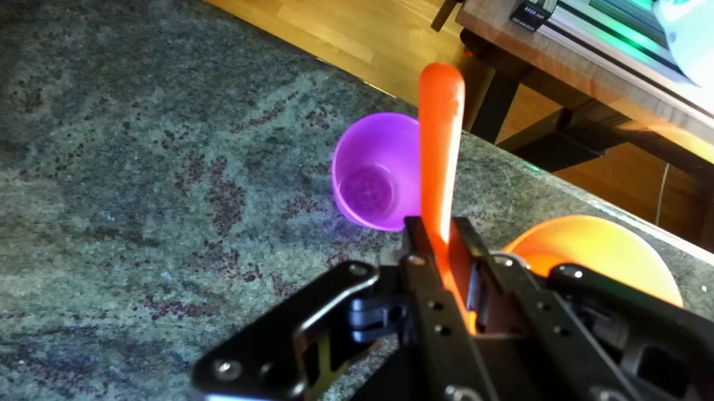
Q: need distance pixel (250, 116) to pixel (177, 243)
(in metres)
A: Around 0.115 m
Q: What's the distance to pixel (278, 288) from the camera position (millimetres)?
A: Around 318 mm
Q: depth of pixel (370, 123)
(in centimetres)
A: Around 26.5 cm
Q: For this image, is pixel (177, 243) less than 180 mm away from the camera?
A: No
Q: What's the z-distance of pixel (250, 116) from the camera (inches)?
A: Around 13.2 in
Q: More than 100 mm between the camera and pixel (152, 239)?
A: Yes
